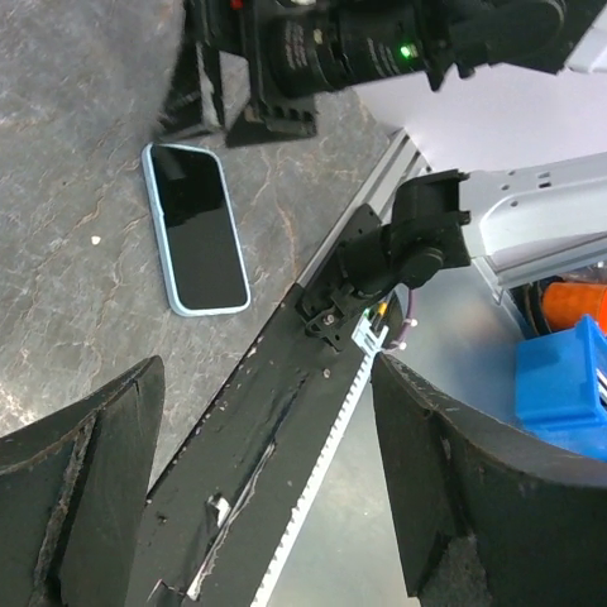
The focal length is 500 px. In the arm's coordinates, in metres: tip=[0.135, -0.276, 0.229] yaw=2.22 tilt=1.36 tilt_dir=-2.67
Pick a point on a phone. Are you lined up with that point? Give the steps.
Phone: pixel (191, 208)
Spot straight below the gripper: (48, 446)
Offset right in the image: about 0.080 m
Offset up in the image: about 0.202 m
Image right, in the arm's axes = (cos(yaw), sin(yaw)) = (cos(2.22), sin(2.22)) = (-0.605, 0.797)
Image up, in the arm's axes = (-sin(yaw), cos(yaw)) = (-0.797, -0.605)
Move = offset right * image right + offset up * image up = 0.080 * (-0.605, 0.797) + 0.202 * (-0.797, -0.605) = (-0.209, -0.058) m
Target = tip + move = (0.135, -0.276) + (-0.209, -0.058) = (-0.074, -0.334) m
Length of the move = sqrt((-0.209)^2 + (-0.058)^2) = 0.217 m
Lined up (within 0.02 m)? 0.217 >= 0.02, so no
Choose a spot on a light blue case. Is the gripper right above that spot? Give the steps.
Light blue case: pixel (180, 309)
Spot straight below the gripper: (48, 446)
Offset right in the image: about 0.080 m
Offset up in the image: about 0.111 m
Image right, in the arm's axes = (cos(yaw), sin(yaw)) = (cos(2.22), sin(2.22)) = (-0.605, 0.797)
Image up, in the arm's axes = (-sin(yaw), cos(yaw)) = (-0.797, -0.605)
Move = offset right * image right + offset up * image up = 0.080 * (-0.605, 0.797) + 0.111 * (-0.797, -0.605) = (-0.137, -0.003) m
Target = tip + move = (0.135, -0.276) + (-0.137, -0.003) = (-0.002, -0.279) m
Length of the move = sqrt((-0.137)^2 + (-0.003)^2) = 0.137 m
Lined up (within 0.02 m)? 0.137 >= 0.02, so no
